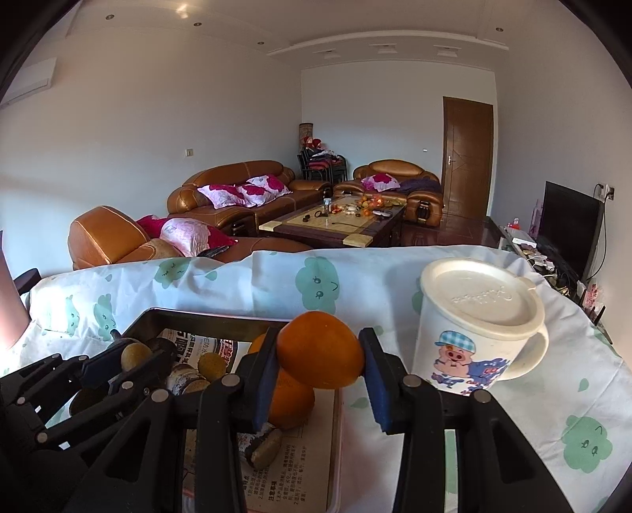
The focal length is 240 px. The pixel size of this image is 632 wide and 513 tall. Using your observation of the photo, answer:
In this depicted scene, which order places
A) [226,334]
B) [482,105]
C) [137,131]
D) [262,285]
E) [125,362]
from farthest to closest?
[482,105] > [137,131] > [262,285] > [226,334] > [125,362]

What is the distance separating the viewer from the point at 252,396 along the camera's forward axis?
7.2 cm

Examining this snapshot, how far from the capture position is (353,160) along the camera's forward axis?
3.996 meters

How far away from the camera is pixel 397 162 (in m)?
3.443

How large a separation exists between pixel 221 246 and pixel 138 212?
4.711ft

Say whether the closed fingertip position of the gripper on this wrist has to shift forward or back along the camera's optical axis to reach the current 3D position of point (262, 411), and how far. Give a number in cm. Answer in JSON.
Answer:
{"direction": "back", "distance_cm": 5.7}

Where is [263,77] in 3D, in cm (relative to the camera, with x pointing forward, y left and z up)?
(286.0, 86.9, 307.3)

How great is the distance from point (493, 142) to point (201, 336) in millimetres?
4580

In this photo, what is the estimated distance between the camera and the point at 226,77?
2306mm

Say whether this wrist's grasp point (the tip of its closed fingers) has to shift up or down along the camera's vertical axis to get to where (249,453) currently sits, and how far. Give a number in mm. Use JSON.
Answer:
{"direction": "down", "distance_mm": 68}

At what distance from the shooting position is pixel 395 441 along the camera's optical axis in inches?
5.40

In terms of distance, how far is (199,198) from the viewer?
218.4 cm

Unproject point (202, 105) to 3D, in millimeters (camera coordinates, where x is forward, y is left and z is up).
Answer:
(2195, 1423, 2033)

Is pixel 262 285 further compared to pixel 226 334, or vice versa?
pixel 262 285

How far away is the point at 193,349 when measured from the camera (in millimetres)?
213

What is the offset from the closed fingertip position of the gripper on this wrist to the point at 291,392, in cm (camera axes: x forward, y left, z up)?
(1.5, 1.9, -4.3)

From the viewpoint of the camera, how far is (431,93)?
9.552 feet

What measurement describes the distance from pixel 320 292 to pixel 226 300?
0.096 m

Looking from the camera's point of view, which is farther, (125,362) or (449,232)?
(449,232)

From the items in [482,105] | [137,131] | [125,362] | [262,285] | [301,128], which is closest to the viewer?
[125,362]

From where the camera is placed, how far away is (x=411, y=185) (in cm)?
311.5

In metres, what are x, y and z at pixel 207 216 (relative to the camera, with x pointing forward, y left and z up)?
(1.922, 0.970, 0.479)

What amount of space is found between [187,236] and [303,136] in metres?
3.766

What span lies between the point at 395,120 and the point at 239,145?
259.1 centimetres

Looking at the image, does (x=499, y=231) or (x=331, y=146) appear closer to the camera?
(x=499, y=231)

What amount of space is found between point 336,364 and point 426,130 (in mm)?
4367

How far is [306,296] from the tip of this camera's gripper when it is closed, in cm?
11.0
